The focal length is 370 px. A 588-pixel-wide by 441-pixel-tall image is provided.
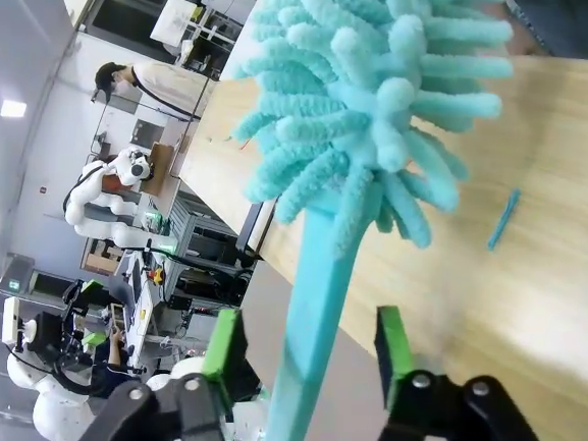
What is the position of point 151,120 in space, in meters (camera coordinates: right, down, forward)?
(-2.062, -1.446, 4.935)

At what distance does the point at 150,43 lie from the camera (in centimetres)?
449.2

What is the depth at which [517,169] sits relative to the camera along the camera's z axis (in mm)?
161

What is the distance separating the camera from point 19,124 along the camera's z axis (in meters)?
3.451

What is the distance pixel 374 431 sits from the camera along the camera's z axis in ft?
1.843

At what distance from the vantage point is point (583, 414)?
0.335ft

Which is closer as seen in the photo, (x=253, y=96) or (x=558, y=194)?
(x=558, y=194)

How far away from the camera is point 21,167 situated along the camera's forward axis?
411.9cm

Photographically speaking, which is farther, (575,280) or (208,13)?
(208,13)

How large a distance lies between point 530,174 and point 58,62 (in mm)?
5388

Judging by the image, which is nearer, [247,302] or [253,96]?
[253,96]

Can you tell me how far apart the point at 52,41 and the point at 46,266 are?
3358 mm

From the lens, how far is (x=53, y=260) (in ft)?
15.920

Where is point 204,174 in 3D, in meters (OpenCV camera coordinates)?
(-0.136, -0.070, 0.545)

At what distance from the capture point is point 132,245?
6.773 ft

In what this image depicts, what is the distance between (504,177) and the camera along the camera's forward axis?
6.53 inches

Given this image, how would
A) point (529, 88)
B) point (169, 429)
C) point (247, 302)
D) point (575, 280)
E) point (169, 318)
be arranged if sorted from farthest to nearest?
point (169, 318) → point (247, 302) → point (529, 88) → point (575, 280) → point (169, 429)

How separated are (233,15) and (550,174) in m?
4.483

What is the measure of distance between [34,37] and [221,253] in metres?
2.905

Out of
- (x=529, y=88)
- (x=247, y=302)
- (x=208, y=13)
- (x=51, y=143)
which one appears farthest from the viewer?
(x=51, y=143)

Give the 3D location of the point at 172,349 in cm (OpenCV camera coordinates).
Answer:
(-82.0, 86.6, 228.9)

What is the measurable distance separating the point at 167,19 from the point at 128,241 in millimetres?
2969

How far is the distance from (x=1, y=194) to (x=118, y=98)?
2.087 metres
